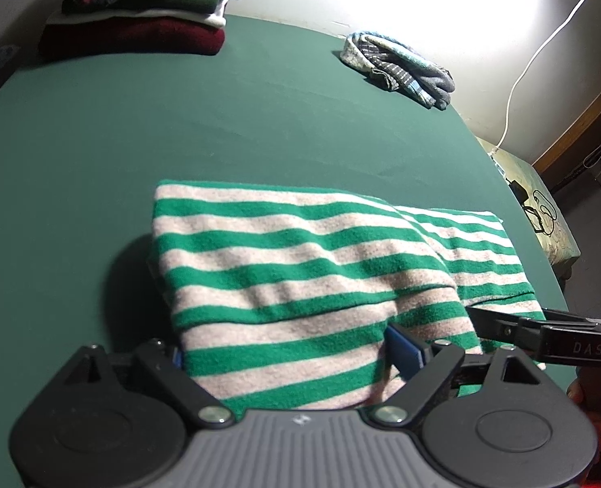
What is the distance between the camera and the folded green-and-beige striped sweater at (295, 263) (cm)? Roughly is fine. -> Its depth is about 14 cm.
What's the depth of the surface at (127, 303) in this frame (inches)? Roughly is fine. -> It's 6 in away.
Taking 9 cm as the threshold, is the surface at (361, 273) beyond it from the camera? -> yes
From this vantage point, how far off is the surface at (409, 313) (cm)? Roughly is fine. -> Roughly 14 cm from the viewpoint.
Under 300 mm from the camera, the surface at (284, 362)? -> yes
